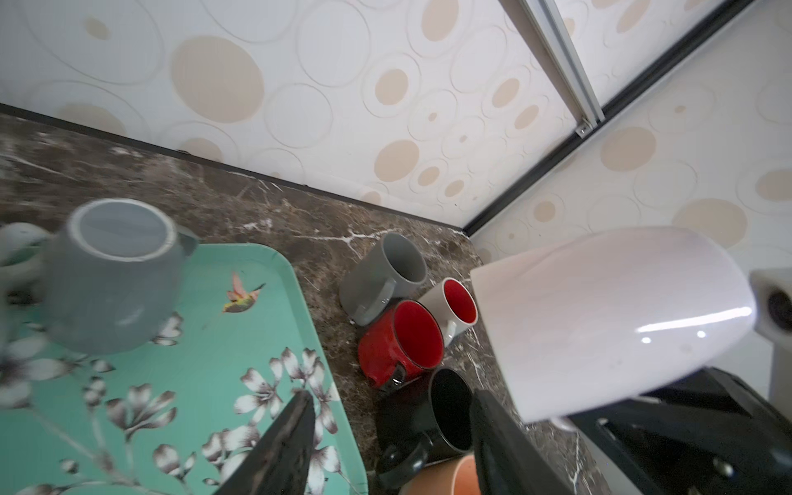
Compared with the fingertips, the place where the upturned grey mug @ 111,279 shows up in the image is higher.
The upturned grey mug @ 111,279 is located 20.2 cm from the end effector's fingertips.
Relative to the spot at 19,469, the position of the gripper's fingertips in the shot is higher.
